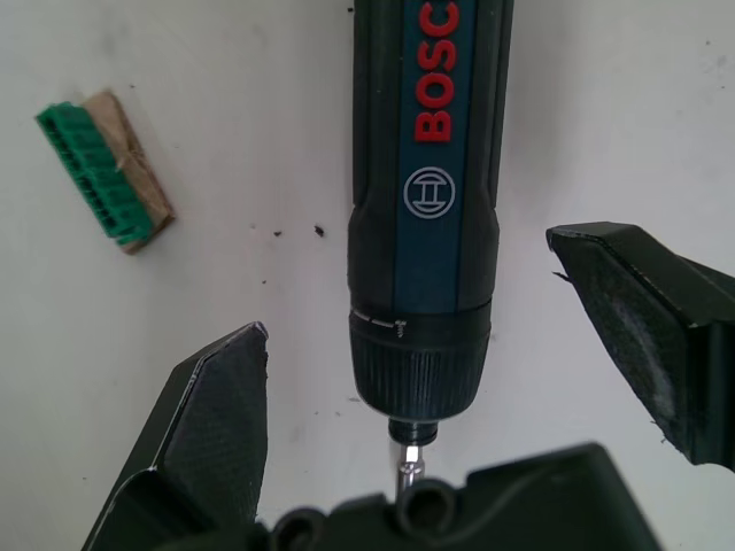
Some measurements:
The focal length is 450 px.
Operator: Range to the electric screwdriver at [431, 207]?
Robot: Maybe 10.4 cm.
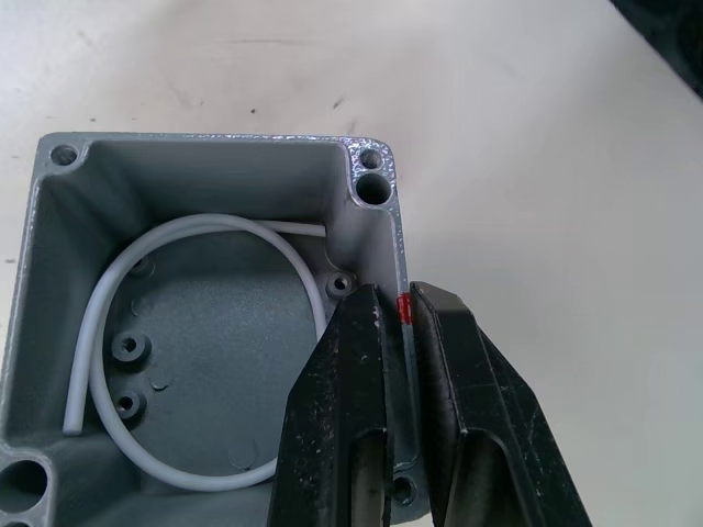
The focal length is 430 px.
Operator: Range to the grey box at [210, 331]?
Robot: Maybe 10.7 cm.
